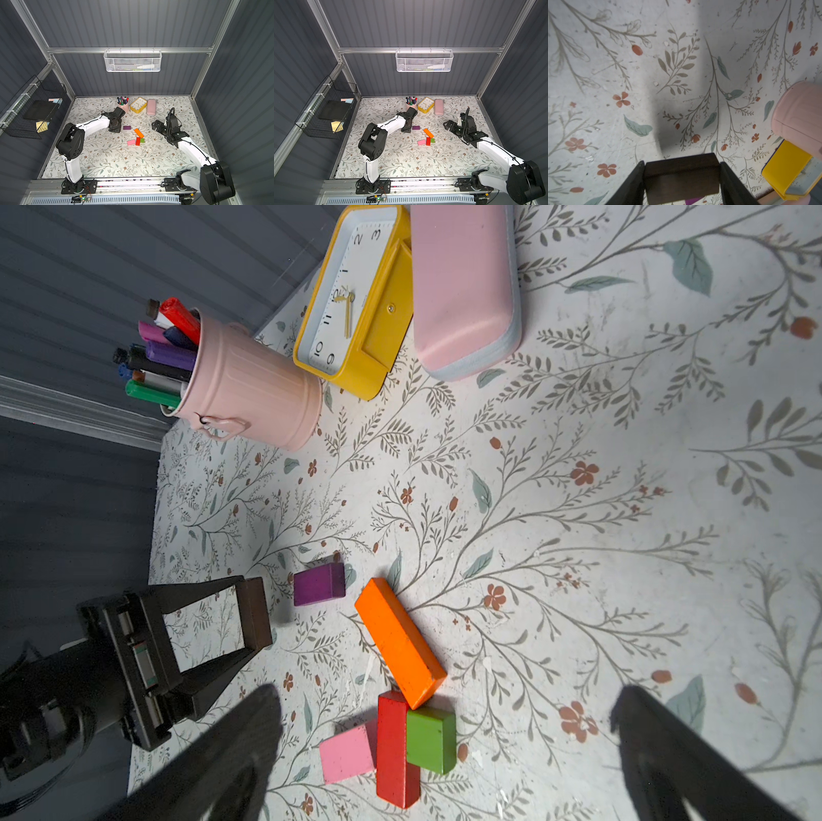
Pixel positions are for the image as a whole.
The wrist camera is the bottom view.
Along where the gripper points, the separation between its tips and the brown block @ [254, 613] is 0.170m.
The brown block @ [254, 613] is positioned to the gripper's left.
